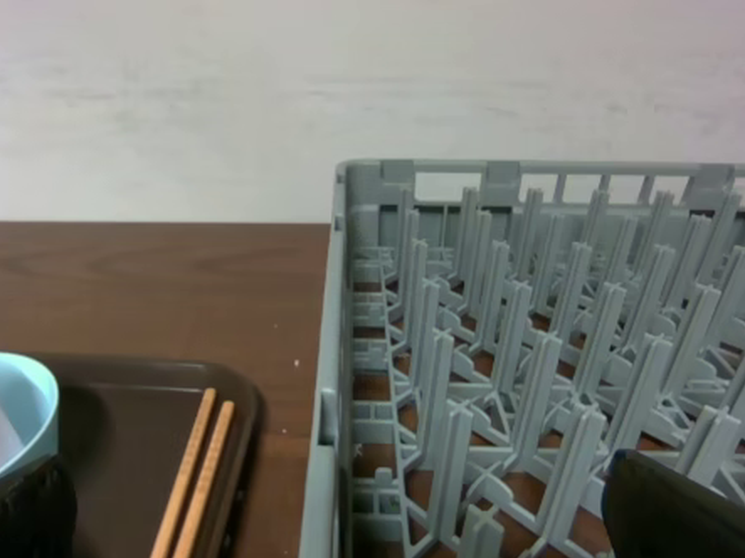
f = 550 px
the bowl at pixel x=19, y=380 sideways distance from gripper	Left 18.0 cm
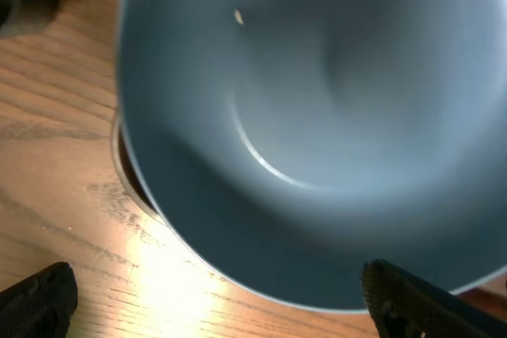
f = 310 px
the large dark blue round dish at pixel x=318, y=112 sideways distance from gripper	Right 5.3 cm
